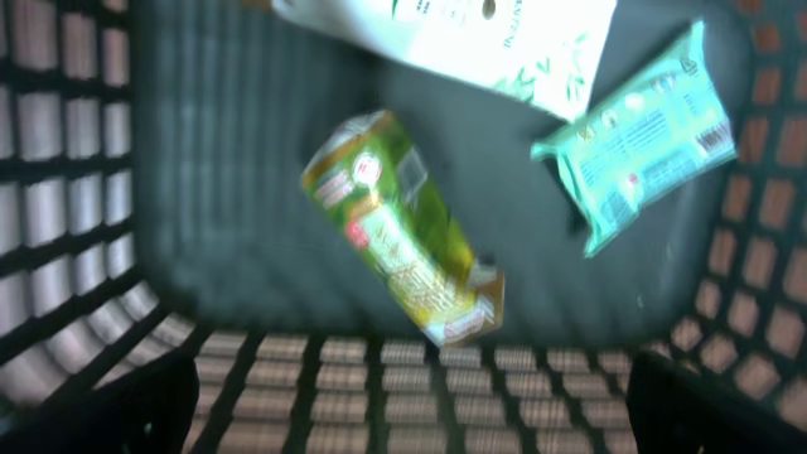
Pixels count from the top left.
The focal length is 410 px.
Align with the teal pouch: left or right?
Right

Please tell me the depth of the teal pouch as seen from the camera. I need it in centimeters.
Approximately 23.9 cm

